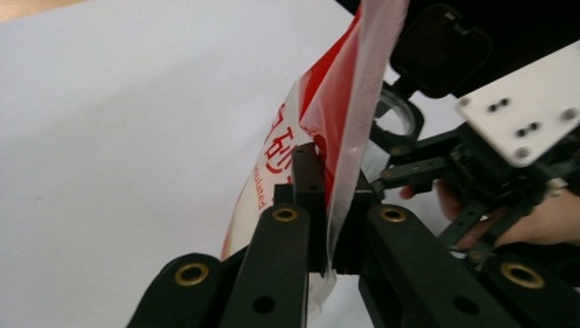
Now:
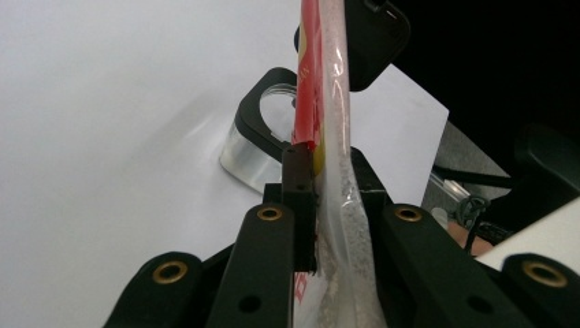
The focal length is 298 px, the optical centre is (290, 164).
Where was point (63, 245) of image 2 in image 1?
[209, 200]
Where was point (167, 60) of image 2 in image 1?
[271, 70]
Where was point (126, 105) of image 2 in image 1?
[245, 102]
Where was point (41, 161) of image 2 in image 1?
[190, 137]
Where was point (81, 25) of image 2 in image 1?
[209, 39]
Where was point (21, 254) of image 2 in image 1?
[182, 203]
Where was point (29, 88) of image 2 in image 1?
[179, 83]
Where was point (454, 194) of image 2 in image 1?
hidden
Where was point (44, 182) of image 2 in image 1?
[193, 152]
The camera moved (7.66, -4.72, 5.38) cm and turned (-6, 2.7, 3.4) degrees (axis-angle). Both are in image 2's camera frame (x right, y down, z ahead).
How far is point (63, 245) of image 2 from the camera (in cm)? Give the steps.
In image 1: (209, 200)
Lens distortion: small
Without the rotation = (209, 200) rotated by (6, -2.7, -3.4) degrees = (196, 174)
Disparity in x = 196 - 63 = 133 px
Pixels from centre = 196 - 290 = -94 px
Depth = (focal length · move right - pixels from centre · move ahead) / disparity = (298 · 7.66 - (-94) · 5.38) / 133 = (2282.68 - (-505.72)) / 133 = 2788.4 / 133 = 21.0 cm
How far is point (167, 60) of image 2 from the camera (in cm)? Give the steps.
In image 1: (271, 70)
Lens distortion: small
Without the rotation = (271, 70) rotated by (6, -2.7, -3.4) degrees = (249, 36)
Disparity in x = 249 - 167 = 82 px
Pixels from centre = 249 - 290 = -41 px
Depth = (focal length · move right - pixels from centre · move ahead) / disparity = (298 · 7.66 - (-41) · 5.38) / 82 = (2282.68 - (-220.58)) / 82 = 2503.26 / 82 = 30.5 cm
